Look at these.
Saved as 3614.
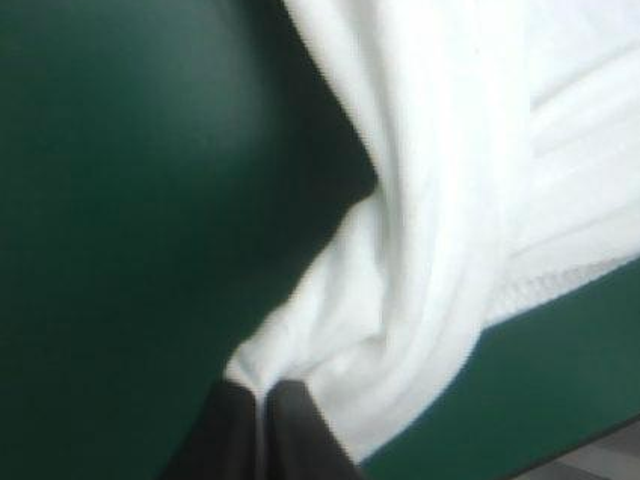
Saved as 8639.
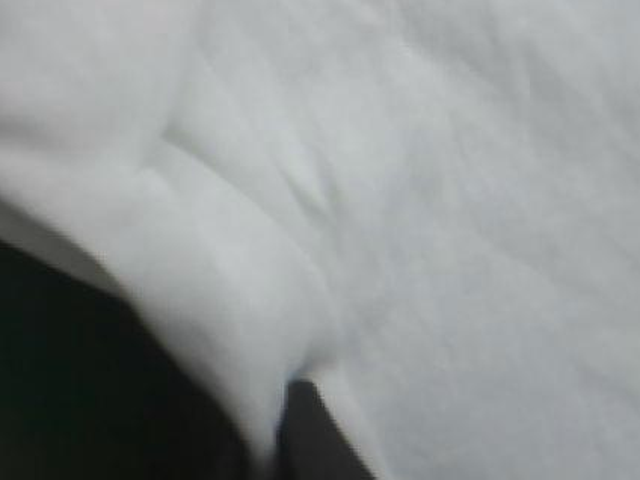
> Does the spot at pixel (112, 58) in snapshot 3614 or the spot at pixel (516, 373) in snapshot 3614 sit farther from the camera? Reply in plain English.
I think the spot at pixel (516, 373) in snapshot 3614.
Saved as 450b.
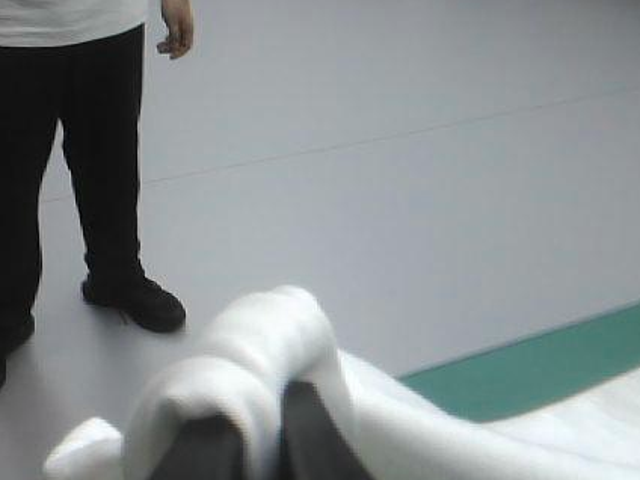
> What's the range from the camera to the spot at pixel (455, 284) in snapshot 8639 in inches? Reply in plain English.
Around 4.8 inches.
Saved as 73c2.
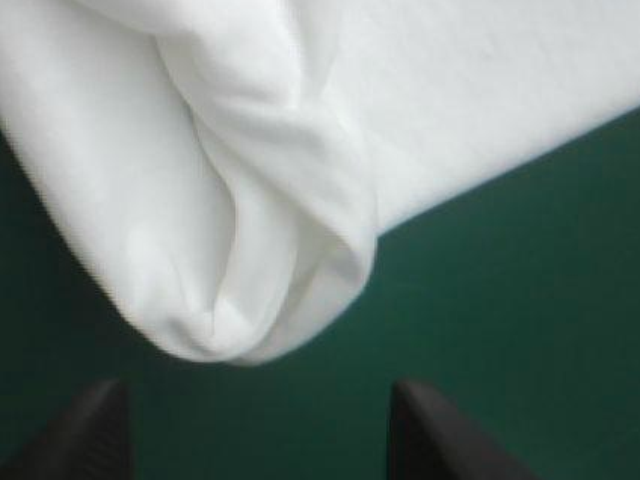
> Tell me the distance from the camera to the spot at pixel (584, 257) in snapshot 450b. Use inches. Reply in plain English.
I'd say 84.8 inches.
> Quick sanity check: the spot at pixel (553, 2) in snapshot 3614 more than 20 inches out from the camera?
no
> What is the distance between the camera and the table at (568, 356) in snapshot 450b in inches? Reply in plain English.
28.5 inches or so.
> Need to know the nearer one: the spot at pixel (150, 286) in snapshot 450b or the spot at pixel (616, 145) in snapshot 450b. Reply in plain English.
Closer: the spot at pixel (150, 286) in snapshot 450b
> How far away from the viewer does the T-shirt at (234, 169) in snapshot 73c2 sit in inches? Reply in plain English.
I'd say 6.8 inches.
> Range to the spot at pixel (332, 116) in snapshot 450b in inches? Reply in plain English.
It's 108.3 inches away.
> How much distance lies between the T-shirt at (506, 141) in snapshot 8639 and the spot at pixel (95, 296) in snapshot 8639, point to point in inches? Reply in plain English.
Close to 2.7 inches.
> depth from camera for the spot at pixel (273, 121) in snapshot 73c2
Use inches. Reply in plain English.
Estimated at 6.6 inches.
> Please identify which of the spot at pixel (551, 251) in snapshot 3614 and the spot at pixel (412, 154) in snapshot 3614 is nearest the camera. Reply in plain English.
The spot at pixel (412, 154) in snapshot 3614 is in front.
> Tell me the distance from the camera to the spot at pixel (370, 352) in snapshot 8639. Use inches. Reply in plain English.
Maybe 4.7 inches.
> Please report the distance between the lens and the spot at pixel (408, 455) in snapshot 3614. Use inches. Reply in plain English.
Maybe 8.2 inches.
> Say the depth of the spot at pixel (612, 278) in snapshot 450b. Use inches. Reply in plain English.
That's 82.2 inches.
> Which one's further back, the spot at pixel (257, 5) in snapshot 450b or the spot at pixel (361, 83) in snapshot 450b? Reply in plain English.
The spot at pixel (257, 5) in snapshot 450b sits farther back.
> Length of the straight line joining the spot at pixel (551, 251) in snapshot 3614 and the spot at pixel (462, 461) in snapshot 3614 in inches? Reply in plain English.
Straight line: 2.6 inches.
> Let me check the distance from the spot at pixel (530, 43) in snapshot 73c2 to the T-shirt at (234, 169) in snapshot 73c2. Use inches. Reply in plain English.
Best guess: 3.5 inches.
